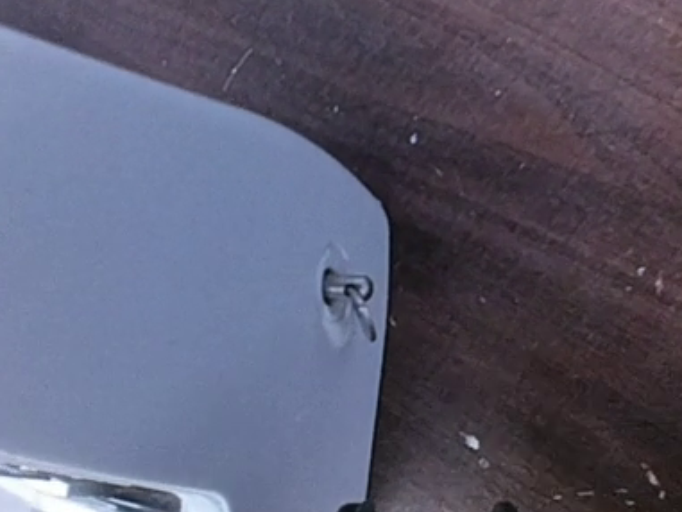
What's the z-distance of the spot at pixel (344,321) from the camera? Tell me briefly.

The camera is separated from the spot at pixel (344,321) by 0.14 m.

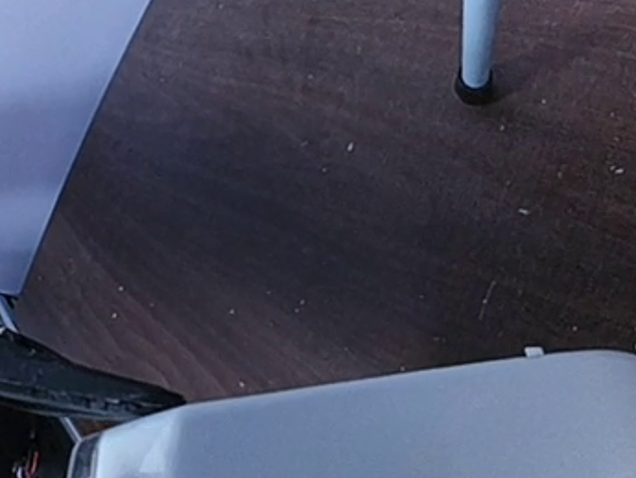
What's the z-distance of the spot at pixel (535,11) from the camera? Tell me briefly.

The camera is separated from the spot at pixel (535,11) by 0.30 m.

